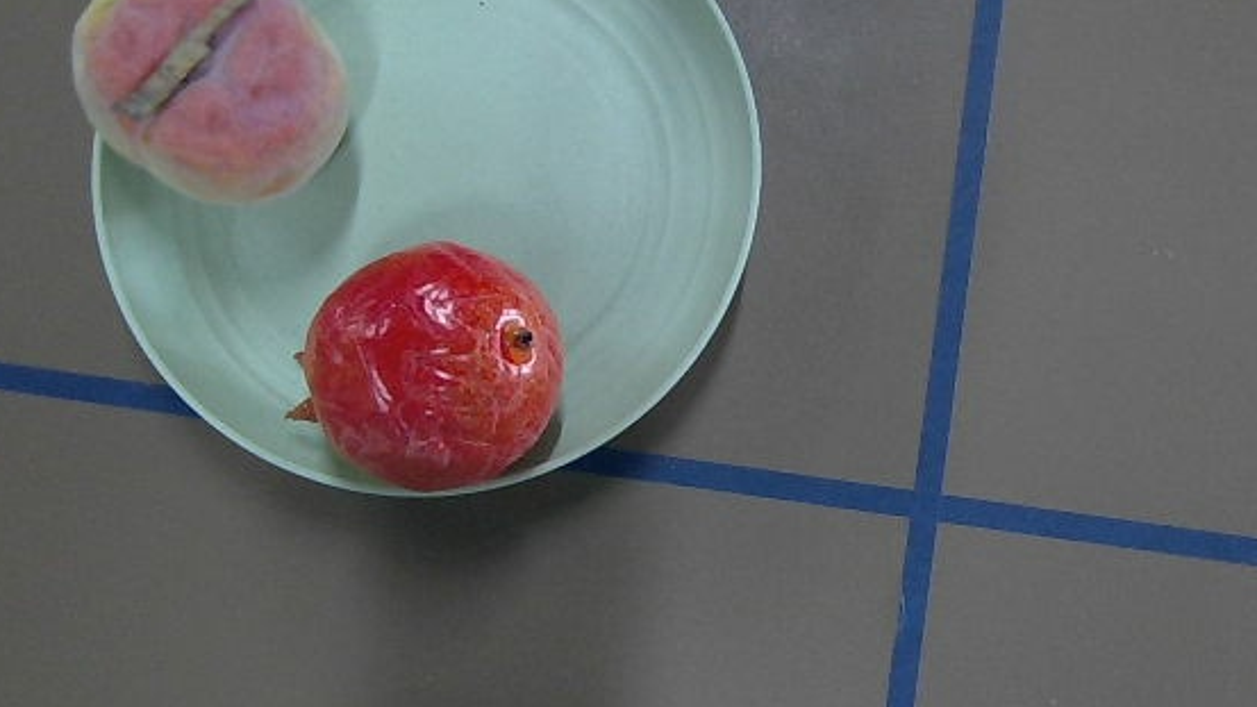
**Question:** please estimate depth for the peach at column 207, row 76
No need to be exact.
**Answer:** approximately 32 centimetres

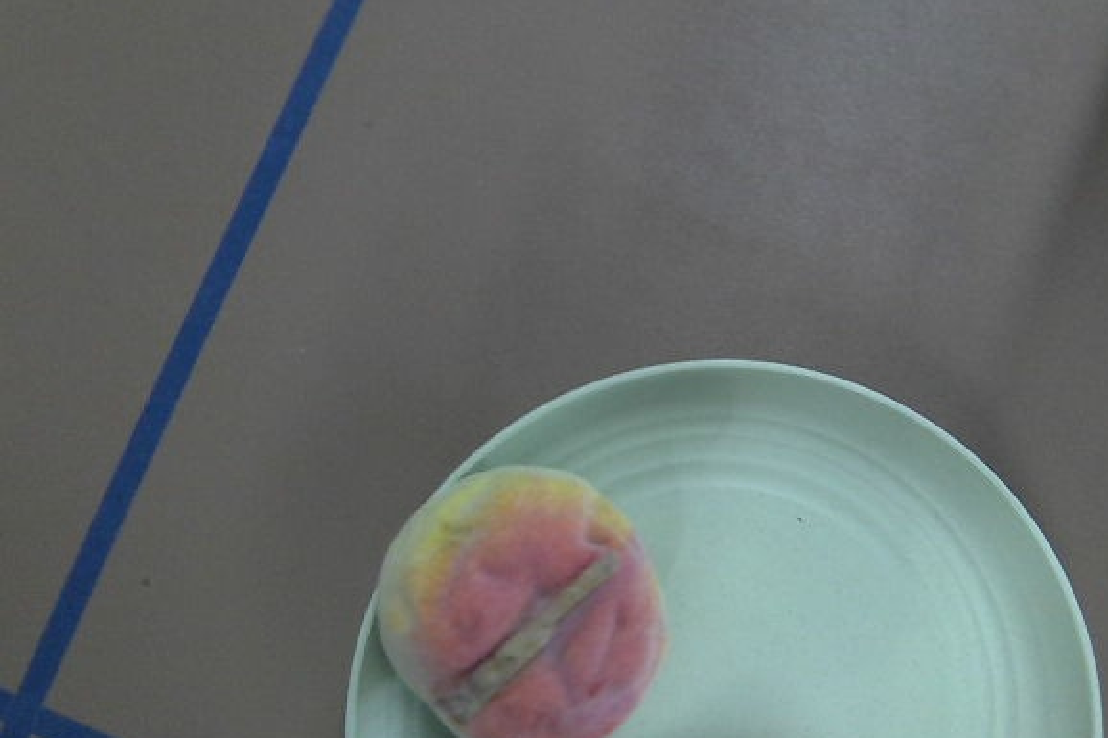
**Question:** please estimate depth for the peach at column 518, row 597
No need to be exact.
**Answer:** approximately 23 centimetres

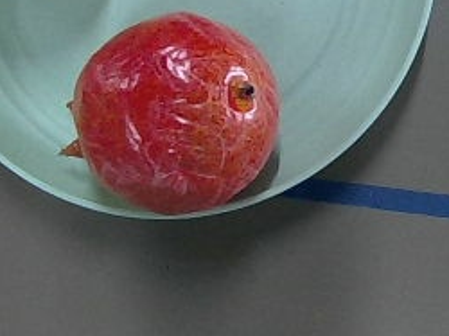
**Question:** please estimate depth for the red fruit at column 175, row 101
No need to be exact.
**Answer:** approximately 30 centimetres

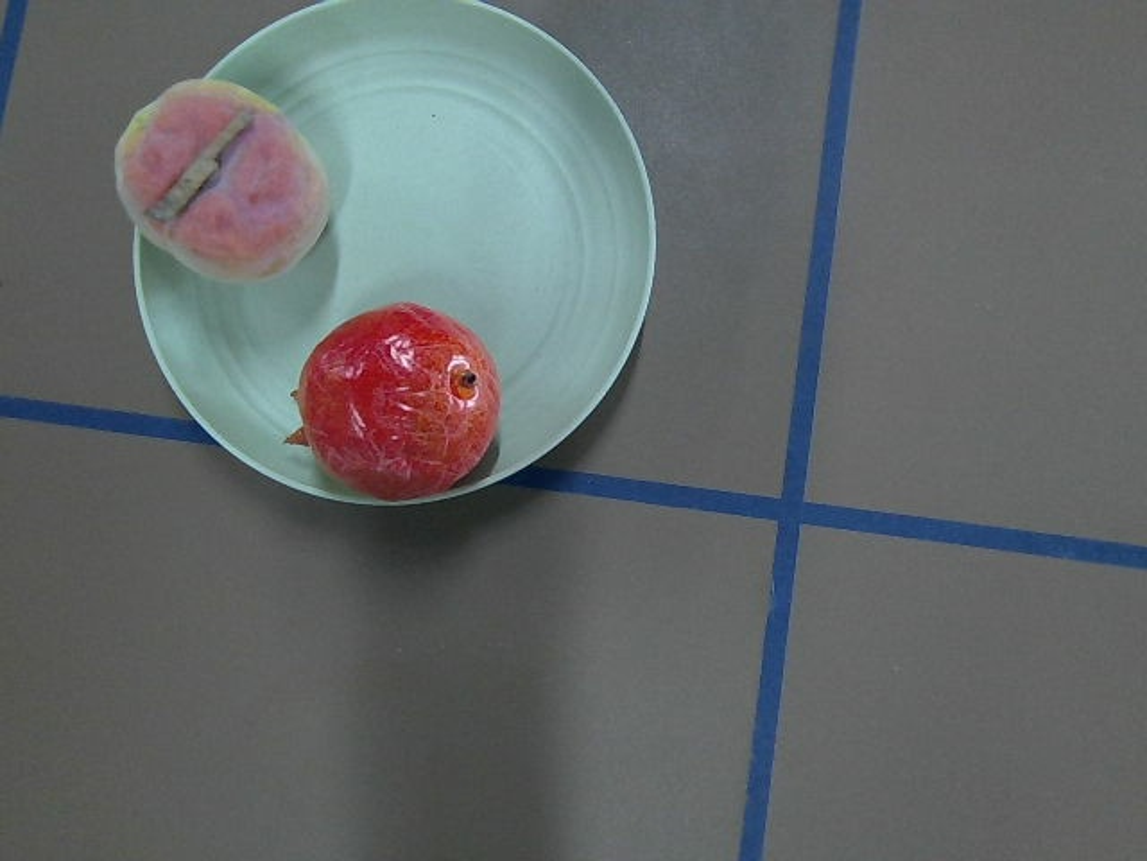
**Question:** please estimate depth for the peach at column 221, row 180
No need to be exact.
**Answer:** approximately 32 centimetres

